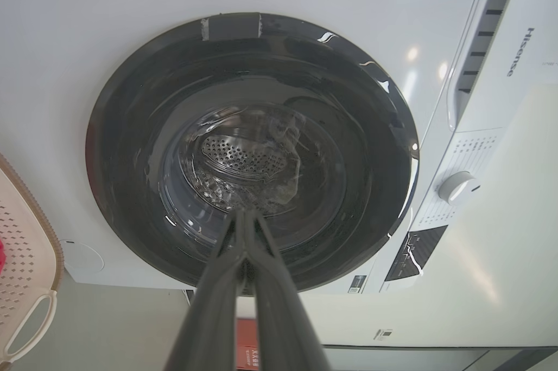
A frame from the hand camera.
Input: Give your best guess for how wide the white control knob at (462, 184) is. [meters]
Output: That'd be about 0.059 m.
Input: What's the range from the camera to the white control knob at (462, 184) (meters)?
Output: It's 0.457 m away.
